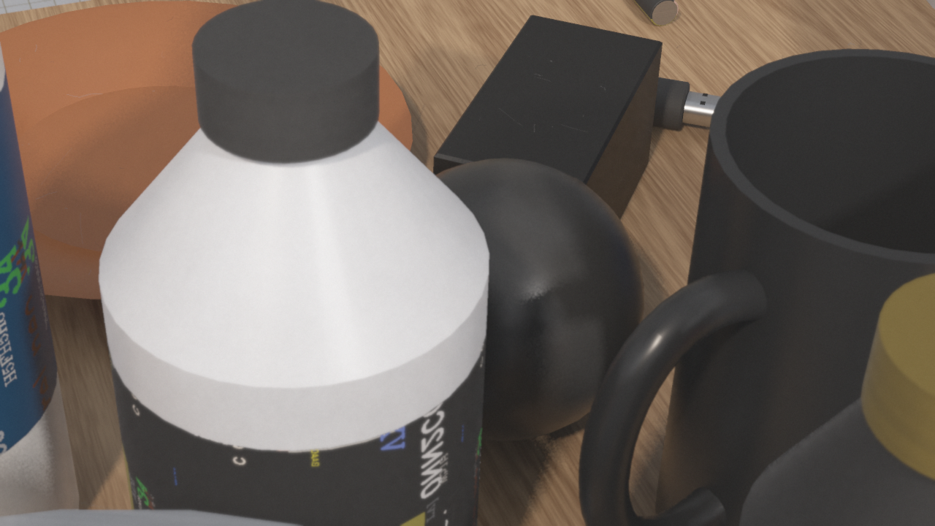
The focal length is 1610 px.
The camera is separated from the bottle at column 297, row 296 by 25.9 cm.
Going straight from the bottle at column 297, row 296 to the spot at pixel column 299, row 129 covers 2.7 cm.
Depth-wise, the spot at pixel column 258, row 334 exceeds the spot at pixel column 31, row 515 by 4.4 cm.
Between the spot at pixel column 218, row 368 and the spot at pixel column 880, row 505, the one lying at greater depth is the spot at pixel column 218, row 368.
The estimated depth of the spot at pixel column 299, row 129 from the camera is 25.2 cm.
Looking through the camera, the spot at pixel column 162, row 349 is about 26.3 cm away.
